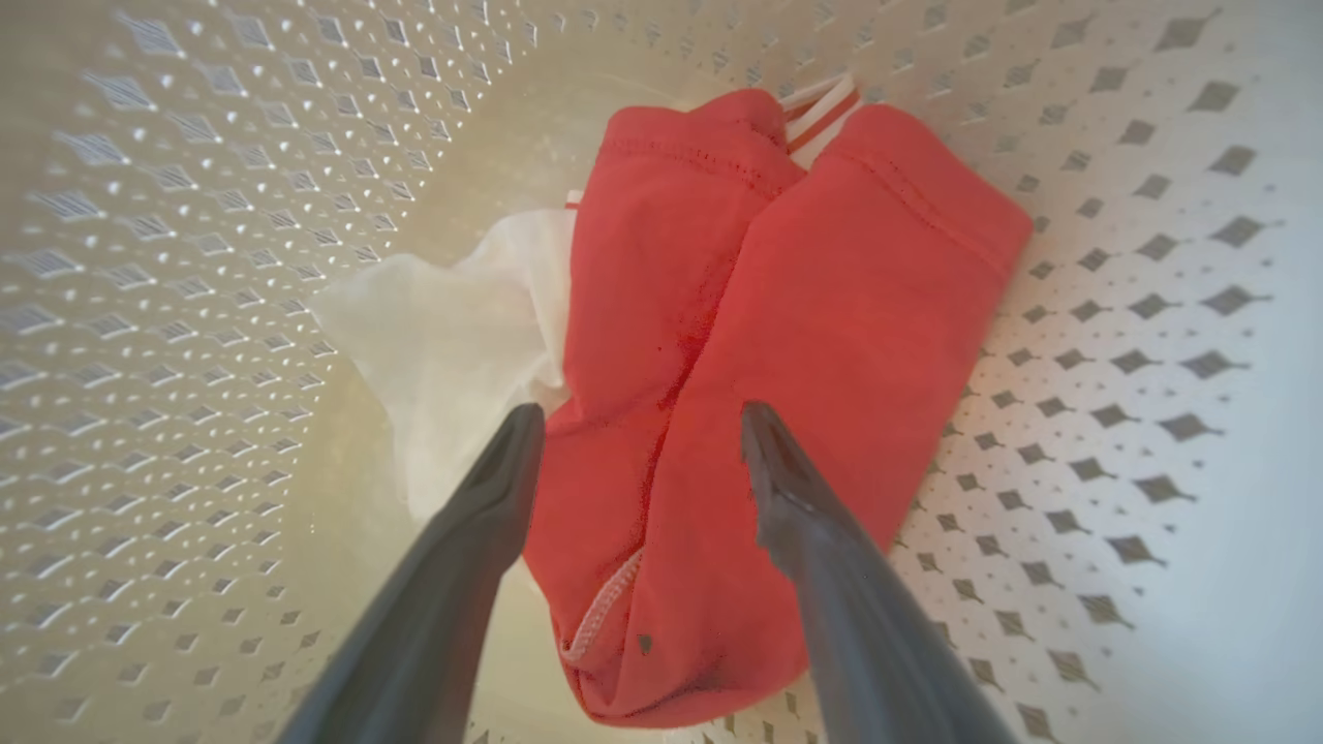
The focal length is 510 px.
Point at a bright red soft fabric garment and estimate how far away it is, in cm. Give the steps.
Pixel: (690, 172)
Edges: (547, 598), (724, 96)
Size in the image = sqrt((724 - 547)^2 + (598 - 96)^2) = 532 px
True size: about 14.6 cm
Distance from the camera = focal length * true size / size in the image = 510 * 14.6 / 532 = 14.0 cm
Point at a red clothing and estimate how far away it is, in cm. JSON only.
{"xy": [874, 241], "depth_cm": 12.1}
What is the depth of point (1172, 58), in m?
0.08
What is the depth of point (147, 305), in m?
0.12
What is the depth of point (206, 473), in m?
0.15
